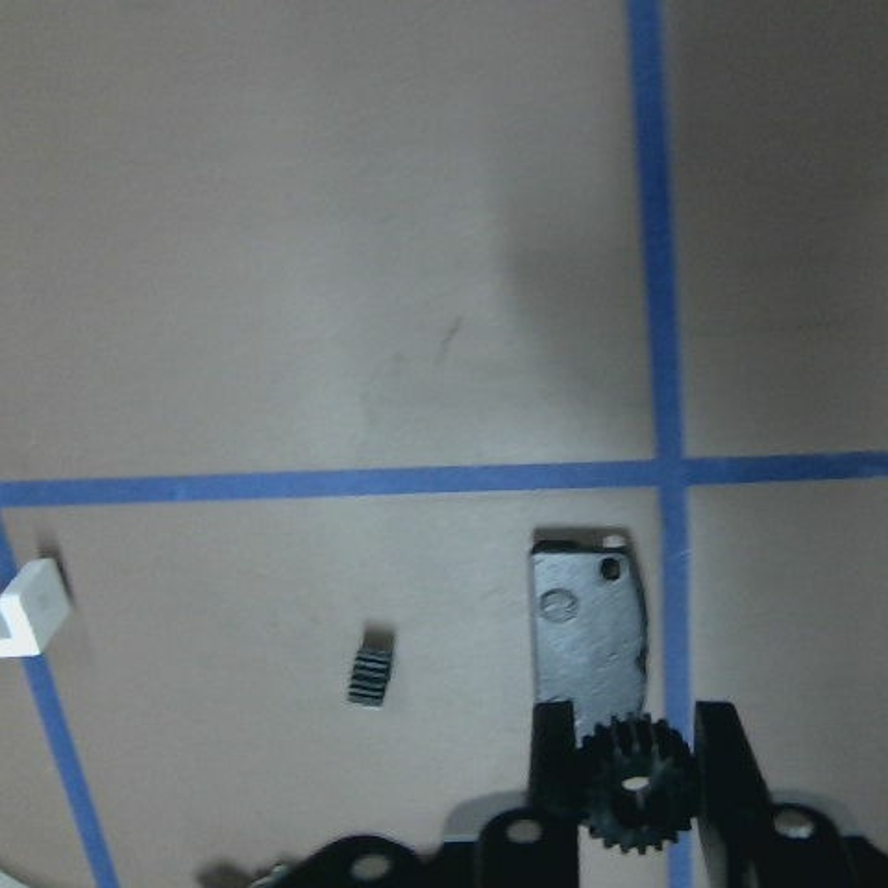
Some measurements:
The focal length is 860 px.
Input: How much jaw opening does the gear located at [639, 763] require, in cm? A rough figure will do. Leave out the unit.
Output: 2
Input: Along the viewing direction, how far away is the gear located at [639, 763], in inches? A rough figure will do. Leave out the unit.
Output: 6
